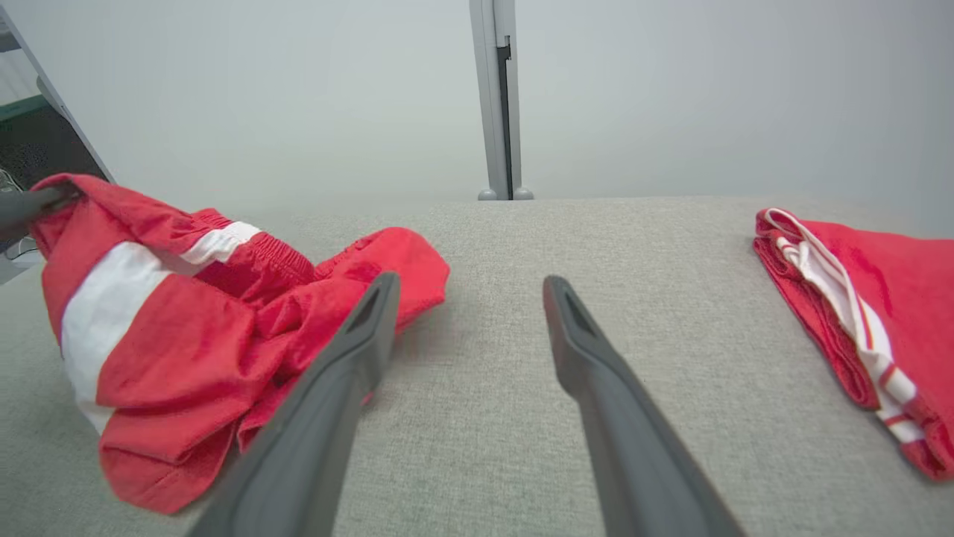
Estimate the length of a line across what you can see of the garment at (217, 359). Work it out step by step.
True span ≈ 15.4 cm
Endpoints: (194, 501), (241, 222)
Span in pixels = √((241 - 194)² + (501 - 222)²) = 283 px
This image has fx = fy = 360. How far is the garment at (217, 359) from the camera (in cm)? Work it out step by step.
Distance from the camera = focal length · true span / span in pixels = 360 · 15.4 / 283 = 19.6 cm
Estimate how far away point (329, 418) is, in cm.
6.5
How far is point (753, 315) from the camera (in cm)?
23.1
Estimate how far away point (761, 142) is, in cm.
56.4
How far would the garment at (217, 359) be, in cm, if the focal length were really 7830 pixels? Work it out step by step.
Distance from the camera = focal length · true span / span in pixels = 7830 · 15.4 / 283 = 426.1 cm
